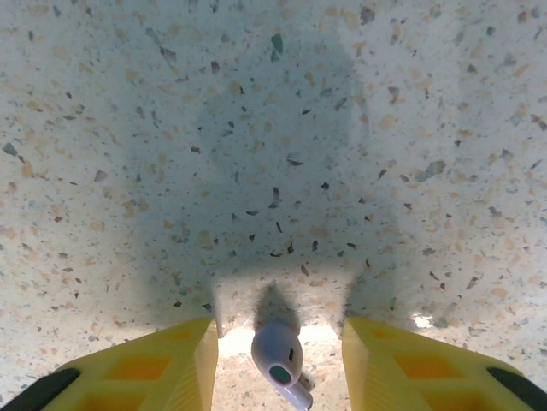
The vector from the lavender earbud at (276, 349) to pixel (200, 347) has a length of 2.0 centimeters.
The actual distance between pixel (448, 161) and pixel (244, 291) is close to 6.2 centimeters.
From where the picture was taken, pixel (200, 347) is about 7.4 centimeters away.
